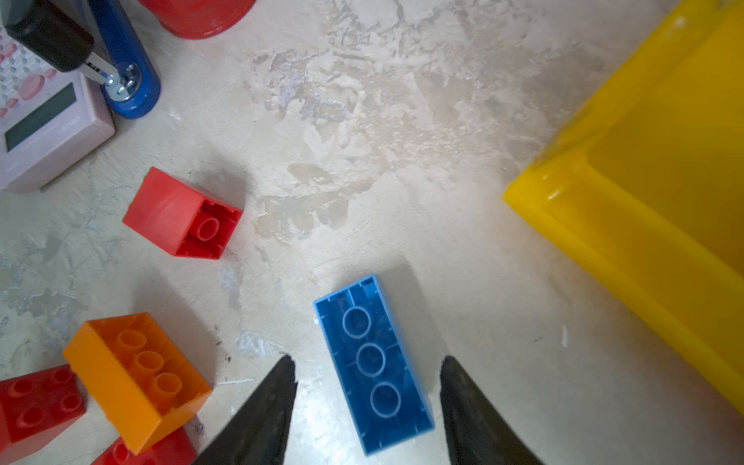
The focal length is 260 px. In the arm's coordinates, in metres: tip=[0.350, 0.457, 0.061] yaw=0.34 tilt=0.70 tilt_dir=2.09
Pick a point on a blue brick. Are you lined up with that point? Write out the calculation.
Blue brick: pixel (372, 361)
Spot straight below the gripper: (377, 360)
Gap right in the image: about -0.003 m
Gap up in the image: about -0.001 m
Image right, in the arm's axes = (cos(yaw), sin(yaw)) = (cos(0.34), sin(0.34)) = (0.943, 0.333)
Image up, in the arm's axes = (-sin(yaw), cos(yaw)) = (-0.333, 0.943)
Move = gap right * image right + gap up * image up = -0.003 * (0.943, 0.333) + (-0.001) * (-0.333, 0.943) = (-0.002, -0.002) m
New position = tip + move = (0.350, 0.457) + (-0.002, -0.002) = (0.348, 0.455) m
Length of the move = sqrt((-0.002)^2 + (-0.002)^2) = 0.003 m
Lined up (within 0.02 m)? 0.003 < 0.02, so yes
